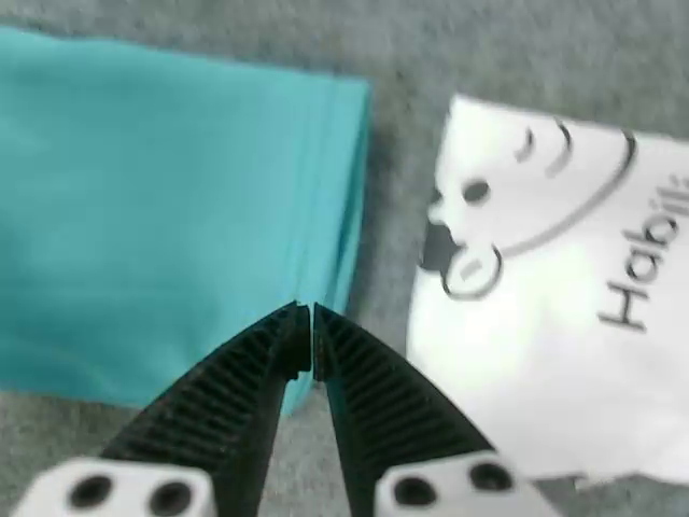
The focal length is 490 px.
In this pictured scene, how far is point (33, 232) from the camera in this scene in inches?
7.85

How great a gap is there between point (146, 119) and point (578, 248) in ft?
0.59

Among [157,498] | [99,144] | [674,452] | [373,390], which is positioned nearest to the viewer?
[157,498]

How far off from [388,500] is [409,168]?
6.02 inches

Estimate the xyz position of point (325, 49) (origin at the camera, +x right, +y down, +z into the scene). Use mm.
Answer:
(-5, -80, 193)

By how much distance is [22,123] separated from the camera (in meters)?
0.19

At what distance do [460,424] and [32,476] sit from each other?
9.63 inches

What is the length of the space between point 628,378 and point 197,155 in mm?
204

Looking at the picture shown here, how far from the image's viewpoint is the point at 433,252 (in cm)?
20.1

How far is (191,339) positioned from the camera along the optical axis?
0.21m

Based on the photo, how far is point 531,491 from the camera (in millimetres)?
73

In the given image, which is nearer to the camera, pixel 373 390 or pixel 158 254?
pixel 373 390

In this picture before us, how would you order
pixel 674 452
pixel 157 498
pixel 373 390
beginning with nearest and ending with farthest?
pixel 157 498
pixel 373 390
pixel 674 452

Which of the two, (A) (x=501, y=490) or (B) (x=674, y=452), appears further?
(B) (x=674, y=452)

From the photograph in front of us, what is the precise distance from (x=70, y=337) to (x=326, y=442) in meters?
0.13

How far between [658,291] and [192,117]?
0.20m

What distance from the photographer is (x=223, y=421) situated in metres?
0.09

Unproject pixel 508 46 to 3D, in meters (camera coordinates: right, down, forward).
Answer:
(0.067, -0.082, 0.194)

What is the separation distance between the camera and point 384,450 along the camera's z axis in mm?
85

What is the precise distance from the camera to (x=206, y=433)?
0.286ft

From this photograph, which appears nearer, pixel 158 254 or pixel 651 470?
pixel 158 254

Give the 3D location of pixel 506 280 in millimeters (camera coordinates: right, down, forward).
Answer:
(71, 12, 206)

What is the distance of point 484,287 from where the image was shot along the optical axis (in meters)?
0.21
